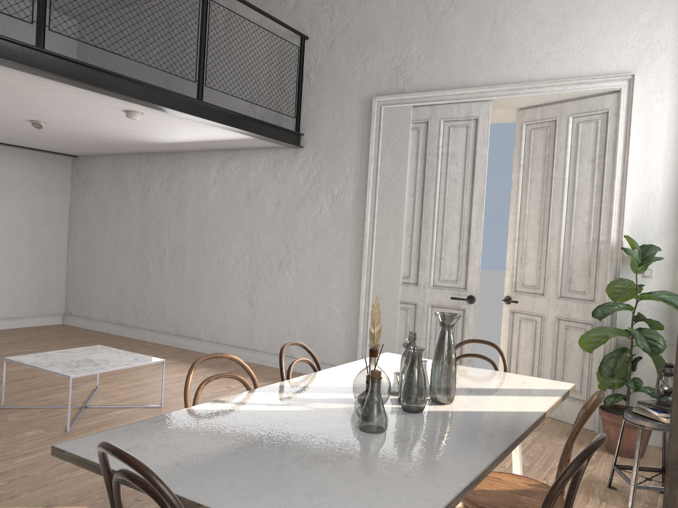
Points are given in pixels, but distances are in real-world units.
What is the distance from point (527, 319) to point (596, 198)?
4.14ft

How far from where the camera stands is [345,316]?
241 inches

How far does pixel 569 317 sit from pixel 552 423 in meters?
0.92

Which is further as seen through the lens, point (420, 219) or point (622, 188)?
point (420, 219)

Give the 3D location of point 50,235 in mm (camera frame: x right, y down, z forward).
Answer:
(-4126, -343, 8402)

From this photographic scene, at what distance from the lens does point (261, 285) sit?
671 centimetres

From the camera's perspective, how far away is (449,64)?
5.54 meters

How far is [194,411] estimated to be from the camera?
218cm

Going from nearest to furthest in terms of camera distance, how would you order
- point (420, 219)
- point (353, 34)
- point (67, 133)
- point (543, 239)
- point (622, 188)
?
1. point (622, 188)
2. point (543, 239)
3. point (420, 219)
4. point (353, 34)
5. point (67, 133)

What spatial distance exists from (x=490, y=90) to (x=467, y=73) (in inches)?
11.7

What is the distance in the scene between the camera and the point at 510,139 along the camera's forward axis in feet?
145

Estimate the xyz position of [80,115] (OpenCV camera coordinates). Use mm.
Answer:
(-2373, -1320, 5390)

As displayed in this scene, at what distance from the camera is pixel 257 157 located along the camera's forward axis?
676cm

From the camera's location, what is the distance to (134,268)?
7.85m

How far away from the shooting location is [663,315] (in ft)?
15.1

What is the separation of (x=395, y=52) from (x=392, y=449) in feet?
15.7

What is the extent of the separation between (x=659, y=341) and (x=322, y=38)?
14.4 ft

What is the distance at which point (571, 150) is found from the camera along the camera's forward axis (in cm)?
515

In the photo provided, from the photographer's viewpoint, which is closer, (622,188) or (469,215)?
(622,188)

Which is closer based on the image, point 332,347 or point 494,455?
point 494,455

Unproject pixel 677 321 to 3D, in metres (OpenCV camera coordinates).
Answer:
(2.62, 0.49, 4.54)

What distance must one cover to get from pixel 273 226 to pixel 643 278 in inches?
148

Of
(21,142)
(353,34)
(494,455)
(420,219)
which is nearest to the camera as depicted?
(494,455)
